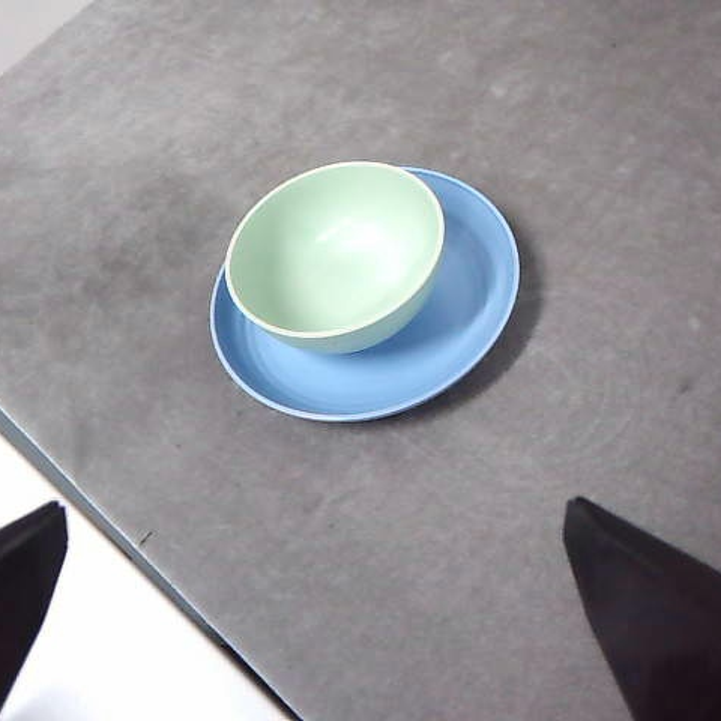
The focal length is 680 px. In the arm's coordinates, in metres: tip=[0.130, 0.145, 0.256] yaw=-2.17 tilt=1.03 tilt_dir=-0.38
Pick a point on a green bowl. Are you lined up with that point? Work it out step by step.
Green bowl: pixel (335, 256)
Going straight down, the gripper lands at: (483, 717)
Error right in the image ≈ -0.059 m
Error up in the image ≈ 0.278 m
Image right, in the arm's axes = (cos(yaw), sin(yaw)) = (cos(-2.17), sin(-2.17)) = (-0.564, -0.826)
Image up, in the arm's axes = (-sin(yaw), cos(yaw)) = (0.826, -0.564)
Move = error right × image right + error up × image up = -0.059 × (-0.564, -0.826) + 0.278 × (0.826, -0.564) = (0.263, -0.108) m
Target = tip + move = (0.130, 0.145) + (0.263, -0.108) = (0.393, 0.037) m
Distance to move = √(0.263² + (-0.108)²) = 0.284 m
Lined up (within 0.02 m)? 0.284 ≥ 0.02, so no
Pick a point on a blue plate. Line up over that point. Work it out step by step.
Blue plate: pixel (379, 382)
Going straight down, the gripper lands at: (483, 717)
Error right in the image ≈ -0.036 m
Error up in the image ≈ 0.178 m
Image right, in the arm's axes = (cos(yaw), sin(yaw)) = (cos(-2.17), sin(-2.17)) = (-0.564, -0.826)
Image up, in the arm's axes = (-sin(yaw), cos(yaw)) = (0.826, -0.564)
Move = error right × image right + error up × image up = -0.036 × (-0.564, -0.826) + 0.178 × (0.826, -0.564) = (0.167, -0.071) m
Target = tip + move = (0.130, 0.145) + (0.167, -0.071) = (0.297, 0.074) m
Distance to move = √(0.167² + (-0.071)²) = 0.181 m
Already lined up (within 0.02 m)? 0.181 ≥ 0.02, so no
